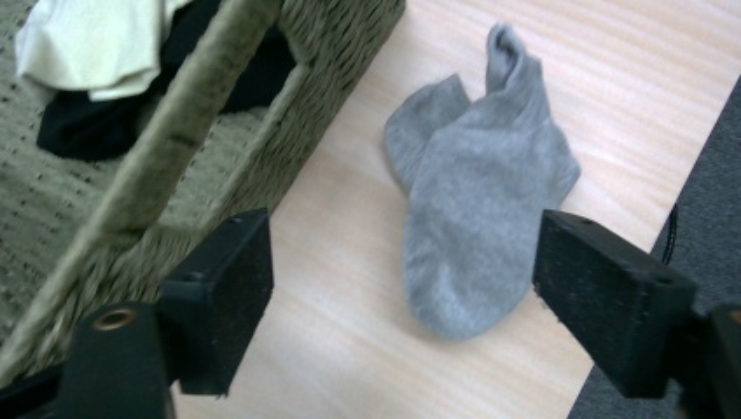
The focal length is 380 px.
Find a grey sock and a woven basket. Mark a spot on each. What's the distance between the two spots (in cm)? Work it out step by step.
Grey sock: pixel (497, 171), depth ≈ 18.3 cm
Woven basket: pixel (103, 222), depth ≈ 10.4 cm
Offset across the image ≈ 13.6 cm
Depth offset = 18.3 - 10.4 = 7.9 cm
Straight-line distance = sqrt(offset across the image^2 + depth offset^2) = sqrt(13.6^2 + 7.9^2) = 15.7 cm
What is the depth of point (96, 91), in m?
0.20
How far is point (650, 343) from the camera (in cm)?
6.5
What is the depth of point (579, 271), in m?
0.08
